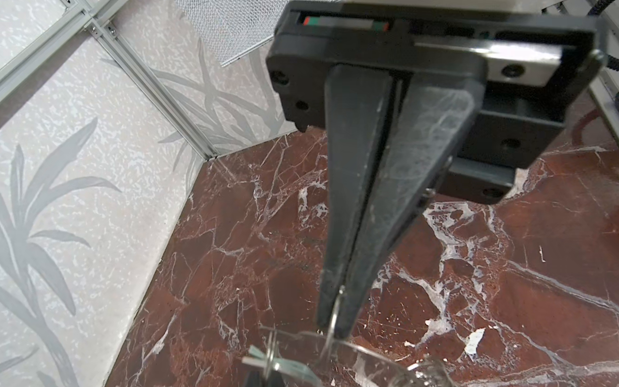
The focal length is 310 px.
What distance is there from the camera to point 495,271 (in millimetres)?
351

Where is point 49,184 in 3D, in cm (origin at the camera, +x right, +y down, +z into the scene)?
(-46.4, -1.5, 50.4)

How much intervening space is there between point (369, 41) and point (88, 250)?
0.63 meters

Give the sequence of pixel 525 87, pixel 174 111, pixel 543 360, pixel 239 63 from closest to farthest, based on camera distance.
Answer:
pixel 525 87
pixel 543 360
pixel 239 63
pixel 174 111

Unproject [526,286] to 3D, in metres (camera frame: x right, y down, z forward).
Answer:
(0.203, 0.084, 0.330)

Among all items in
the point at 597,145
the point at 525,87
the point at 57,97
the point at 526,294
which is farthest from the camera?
the point at 57,97

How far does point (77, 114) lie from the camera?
570 millimetres

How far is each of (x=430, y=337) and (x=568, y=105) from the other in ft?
0.91

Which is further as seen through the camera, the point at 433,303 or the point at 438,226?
the point at 438,226

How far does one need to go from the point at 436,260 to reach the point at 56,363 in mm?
602

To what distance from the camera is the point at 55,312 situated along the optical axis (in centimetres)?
47.5

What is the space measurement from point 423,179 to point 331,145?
0.095 feet

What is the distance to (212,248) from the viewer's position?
1.886ft

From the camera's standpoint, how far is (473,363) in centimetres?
30.8

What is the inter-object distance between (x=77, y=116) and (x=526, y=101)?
0.70 meters

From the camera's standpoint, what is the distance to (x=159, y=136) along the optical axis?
738 millimetres

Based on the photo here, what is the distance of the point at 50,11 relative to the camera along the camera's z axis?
553mm

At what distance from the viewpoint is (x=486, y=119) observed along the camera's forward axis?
121mm

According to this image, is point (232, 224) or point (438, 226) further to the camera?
point (232, 224)

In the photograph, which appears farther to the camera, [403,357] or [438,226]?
[438,226]

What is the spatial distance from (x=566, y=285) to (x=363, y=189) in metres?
0.32

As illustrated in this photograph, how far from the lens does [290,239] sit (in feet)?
1.65

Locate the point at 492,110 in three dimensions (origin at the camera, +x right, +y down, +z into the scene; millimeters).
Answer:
(61, -26, 119)
